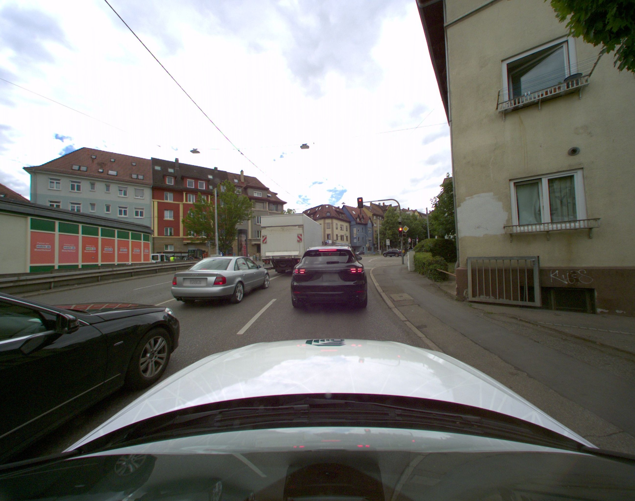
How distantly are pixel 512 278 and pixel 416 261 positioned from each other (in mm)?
6034

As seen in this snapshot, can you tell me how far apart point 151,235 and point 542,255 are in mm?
24675

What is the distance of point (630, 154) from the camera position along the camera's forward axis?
470 centimetres

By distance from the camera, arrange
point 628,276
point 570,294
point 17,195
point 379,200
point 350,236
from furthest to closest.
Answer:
point 350,236
point 17,195
point 379,200
point 570,294
point 628,276

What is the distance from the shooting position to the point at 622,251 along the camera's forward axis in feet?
15.6

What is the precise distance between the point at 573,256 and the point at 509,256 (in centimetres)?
112

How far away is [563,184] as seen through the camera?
534 centimetres

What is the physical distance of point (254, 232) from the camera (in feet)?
175

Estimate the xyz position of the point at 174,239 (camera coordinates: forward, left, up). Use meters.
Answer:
(44.70, 27.76, 1.73)

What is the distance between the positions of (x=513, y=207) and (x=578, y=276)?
6.20 ft

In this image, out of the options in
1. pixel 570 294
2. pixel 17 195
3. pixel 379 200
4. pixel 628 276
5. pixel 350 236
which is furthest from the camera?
pixel 350 236

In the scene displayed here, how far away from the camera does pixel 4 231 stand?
1011 cm

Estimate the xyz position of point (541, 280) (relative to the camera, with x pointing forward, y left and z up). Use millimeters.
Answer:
(5324, -4923, -692)

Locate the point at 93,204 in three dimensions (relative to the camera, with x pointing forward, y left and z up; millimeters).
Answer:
(38328, 36859, 7145)

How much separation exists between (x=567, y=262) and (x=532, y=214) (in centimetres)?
126

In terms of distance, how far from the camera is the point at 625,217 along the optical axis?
15.5 ft

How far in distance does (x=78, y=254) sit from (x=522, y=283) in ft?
64.5

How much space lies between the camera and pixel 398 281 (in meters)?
9.75

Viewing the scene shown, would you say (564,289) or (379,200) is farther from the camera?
(379,200)

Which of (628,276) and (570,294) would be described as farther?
(570,294)

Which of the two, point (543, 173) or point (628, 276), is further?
point (543, 173)

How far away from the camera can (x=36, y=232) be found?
11178mm

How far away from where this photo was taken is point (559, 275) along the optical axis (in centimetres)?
517
